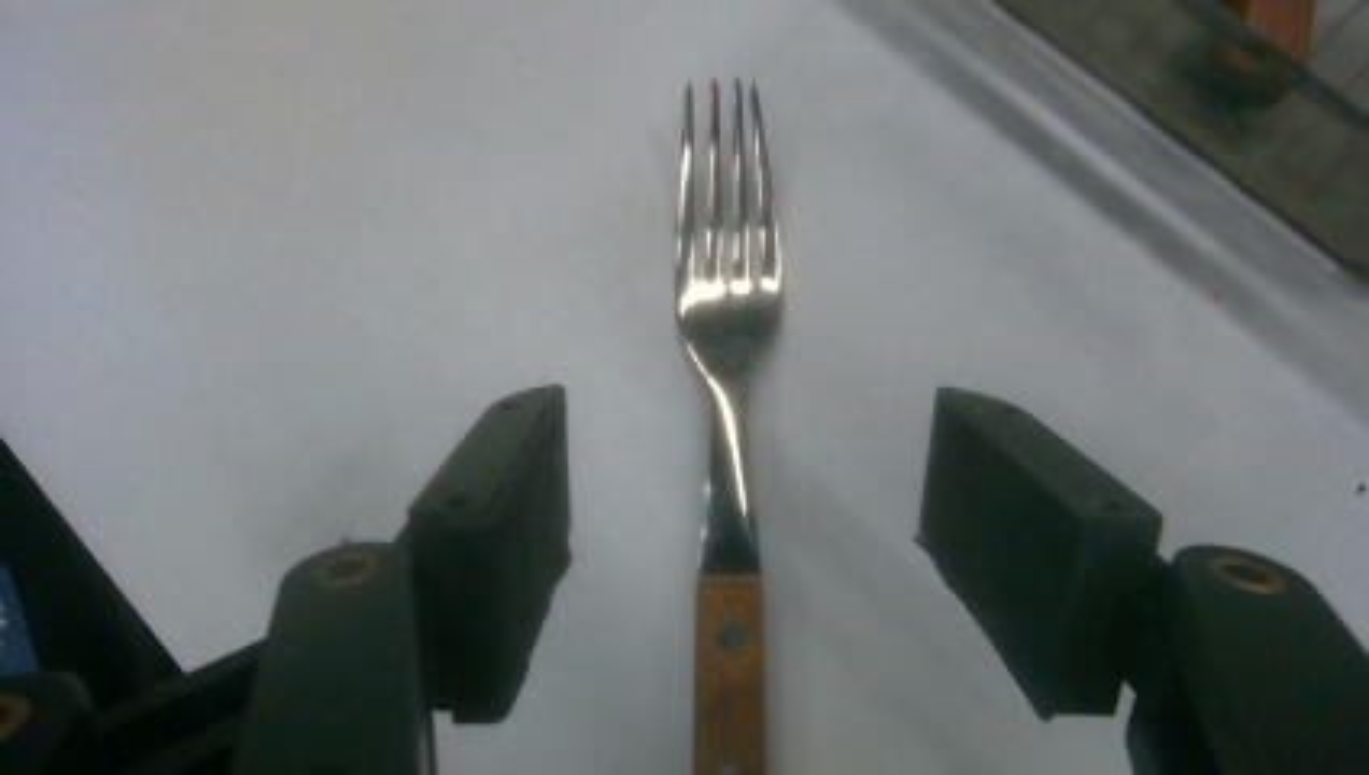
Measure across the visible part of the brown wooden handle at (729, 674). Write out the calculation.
Real size ≈ 1.3 cm
Edges: (695, 674), (763, 674)
Apparent size = 763 - 695 = 68 px
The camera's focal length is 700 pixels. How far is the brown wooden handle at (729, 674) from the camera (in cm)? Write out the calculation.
Depth = focal length · real size / apparent size = 700 · 1.3 / 68 = 13.4 cm
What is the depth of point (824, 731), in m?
0.15
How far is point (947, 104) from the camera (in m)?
0.17
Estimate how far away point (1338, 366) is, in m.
0.15
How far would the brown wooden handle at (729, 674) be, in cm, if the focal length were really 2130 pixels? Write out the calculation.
Depth = focal length · real size / apparent size = 2130 · 1.3 / 68 = 40.7 cm
